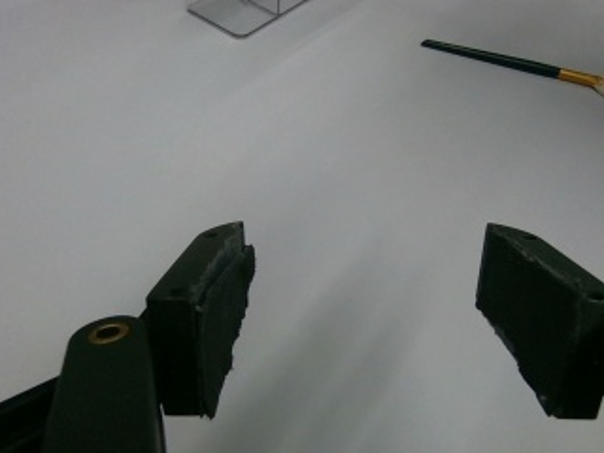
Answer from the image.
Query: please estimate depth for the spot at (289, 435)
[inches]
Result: 6.5
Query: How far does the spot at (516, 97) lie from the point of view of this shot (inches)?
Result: 11.5
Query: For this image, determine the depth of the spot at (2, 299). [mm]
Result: 188
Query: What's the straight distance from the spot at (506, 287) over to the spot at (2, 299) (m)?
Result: 0.205
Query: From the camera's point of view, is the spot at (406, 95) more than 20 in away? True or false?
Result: False.
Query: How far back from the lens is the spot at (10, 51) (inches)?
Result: 10.9
